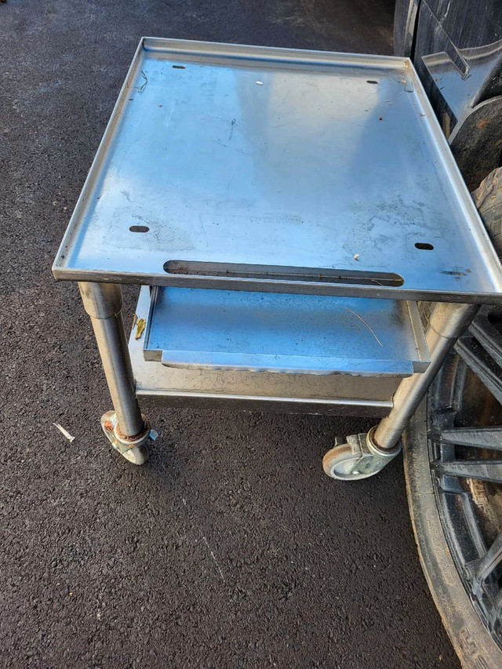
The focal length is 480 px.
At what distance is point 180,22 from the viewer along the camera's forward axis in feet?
11.4

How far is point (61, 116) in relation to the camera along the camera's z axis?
2.63 m

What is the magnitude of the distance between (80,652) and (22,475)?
0.51 meters

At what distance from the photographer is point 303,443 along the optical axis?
1.54 metres

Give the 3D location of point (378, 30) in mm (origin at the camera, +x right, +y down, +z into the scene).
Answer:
(954, -2271, 3600)

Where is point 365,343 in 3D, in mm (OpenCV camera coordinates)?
(233, 19, 980)

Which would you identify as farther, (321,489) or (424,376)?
(321,489)

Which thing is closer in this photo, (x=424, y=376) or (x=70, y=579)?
(x=424, y=376)

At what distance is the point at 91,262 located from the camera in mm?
820

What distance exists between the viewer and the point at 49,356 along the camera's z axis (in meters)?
1.69

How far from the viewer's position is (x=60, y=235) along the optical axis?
206cm

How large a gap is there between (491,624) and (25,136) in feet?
9.11

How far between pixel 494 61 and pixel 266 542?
4.36 feet

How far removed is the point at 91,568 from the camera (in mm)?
1260

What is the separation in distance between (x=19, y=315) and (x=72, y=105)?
1530 millimetres

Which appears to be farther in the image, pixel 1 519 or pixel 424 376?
pixel 1 519

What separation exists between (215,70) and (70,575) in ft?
4.64

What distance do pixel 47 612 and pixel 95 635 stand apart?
5.3 inches

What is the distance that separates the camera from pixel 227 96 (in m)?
1.26

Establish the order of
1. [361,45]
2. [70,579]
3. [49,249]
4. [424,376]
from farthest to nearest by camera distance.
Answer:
[361,45]
[49,249]
[70,579]
[424,376]

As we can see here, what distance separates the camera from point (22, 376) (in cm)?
162

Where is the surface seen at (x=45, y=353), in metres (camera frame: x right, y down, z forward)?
(-0.72, 0.07, 1.69)

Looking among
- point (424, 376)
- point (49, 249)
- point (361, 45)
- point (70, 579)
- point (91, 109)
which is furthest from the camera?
point (361, 45)
